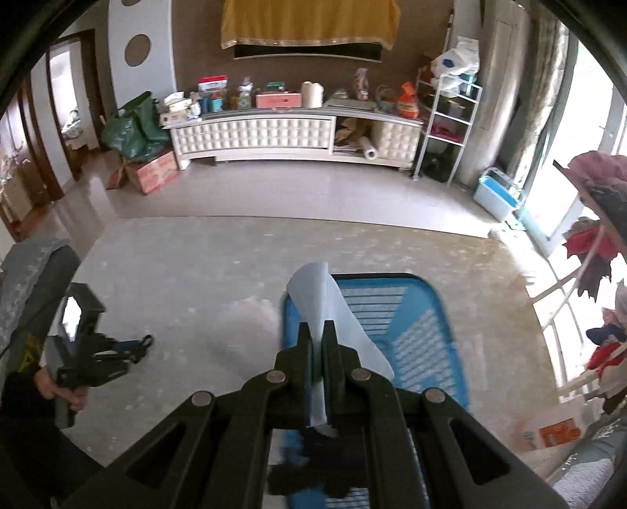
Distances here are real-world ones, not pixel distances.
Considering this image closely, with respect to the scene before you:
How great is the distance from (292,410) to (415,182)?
5.554 feet

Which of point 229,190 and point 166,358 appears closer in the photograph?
point 166,358

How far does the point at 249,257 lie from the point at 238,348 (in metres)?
0.168

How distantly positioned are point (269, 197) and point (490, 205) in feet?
4.781

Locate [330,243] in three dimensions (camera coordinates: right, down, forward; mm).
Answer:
(29, -42, 440)

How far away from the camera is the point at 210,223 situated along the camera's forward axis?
0.465 meters

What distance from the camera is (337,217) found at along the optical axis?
117.6 cm

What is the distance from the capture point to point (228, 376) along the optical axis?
27.4 centimetres

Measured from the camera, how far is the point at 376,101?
48.67 inches

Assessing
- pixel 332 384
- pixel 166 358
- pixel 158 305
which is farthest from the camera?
pixel 158 305

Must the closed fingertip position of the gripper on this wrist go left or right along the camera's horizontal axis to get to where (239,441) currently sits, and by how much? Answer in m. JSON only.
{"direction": "left", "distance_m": 0.021}

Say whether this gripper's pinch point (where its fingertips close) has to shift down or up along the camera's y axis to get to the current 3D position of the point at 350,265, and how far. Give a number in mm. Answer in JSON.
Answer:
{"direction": "up", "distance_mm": 39}

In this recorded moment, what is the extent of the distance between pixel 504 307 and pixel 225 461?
0.501 m

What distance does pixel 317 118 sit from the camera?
4.150 ft

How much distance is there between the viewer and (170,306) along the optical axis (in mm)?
334

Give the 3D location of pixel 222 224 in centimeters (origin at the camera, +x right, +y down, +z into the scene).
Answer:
(-19.2, -8.8, 46.5)

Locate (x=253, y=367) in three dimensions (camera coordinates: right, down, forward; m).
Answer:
(-0.080, 0.132, 0.286)

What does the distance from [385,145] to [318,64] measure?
0.741 meters

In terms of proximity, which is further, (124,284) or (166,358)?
(124,284)

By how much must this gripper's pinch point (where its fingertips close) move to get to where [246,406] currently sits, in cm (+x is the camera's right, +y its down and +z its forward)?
(-2.2, 0.7, -6.6)

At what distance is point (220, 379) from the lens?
0.889 feet

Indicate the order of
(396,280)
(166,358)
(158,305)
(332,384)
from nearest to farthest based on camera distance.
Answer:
(332,384), (396,280), (166,358), (158,305)

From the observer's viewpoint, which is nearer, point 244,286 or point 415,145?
point 244,286

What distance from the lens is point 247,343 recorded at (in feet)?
1.011

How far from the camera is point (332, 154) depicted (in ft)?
4.782

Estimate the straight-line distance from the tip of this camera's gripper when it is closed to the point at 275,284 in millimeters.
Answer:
254

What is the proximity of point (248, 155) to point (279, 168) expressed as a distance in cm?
23.8
